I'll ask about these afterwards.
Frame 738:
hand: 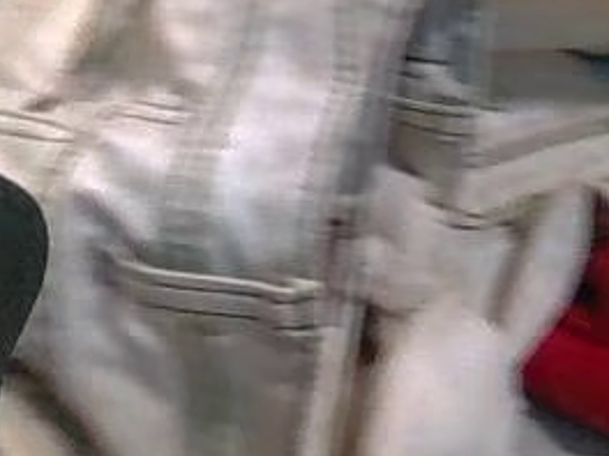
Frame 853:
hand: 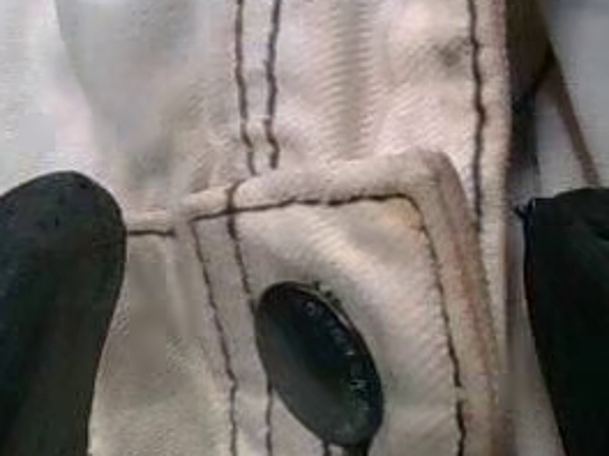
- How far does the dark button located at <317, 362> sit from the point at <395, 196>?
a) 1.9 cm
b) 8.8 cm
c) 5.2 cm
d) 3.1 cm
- a)
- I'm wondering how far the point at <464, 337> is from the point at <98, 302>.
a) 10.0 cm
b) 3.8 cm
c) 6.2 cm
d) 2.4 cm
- b)
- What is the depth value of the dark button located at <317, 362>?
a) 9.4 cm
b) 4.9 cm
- a)
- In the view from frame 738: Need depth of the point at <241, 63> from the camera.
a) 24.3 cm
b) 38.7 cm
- a)
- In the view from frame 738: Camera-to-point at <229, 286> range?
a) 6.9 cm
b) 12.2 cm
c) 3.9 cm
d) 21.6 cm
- d)
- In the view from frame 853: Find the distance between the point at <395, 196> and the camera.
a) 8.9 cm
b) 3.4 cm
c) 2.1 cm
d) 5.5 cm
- a)
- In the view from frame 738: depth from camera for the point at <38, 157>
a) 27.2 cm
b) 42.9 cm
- a)
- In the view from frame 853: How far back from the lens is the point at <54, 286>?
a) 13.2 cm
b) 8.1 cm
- b)
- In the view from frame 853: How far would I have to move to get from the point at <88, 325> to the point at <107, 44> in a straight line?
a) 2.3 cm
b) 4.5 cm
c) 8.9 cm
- b)
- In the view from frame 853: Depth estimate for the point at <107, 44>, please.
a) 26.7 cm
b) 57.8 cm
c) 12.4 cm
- c)
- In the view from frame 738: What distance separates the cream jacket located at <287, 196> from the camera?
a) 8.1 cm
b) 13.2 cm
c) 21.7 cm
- c)
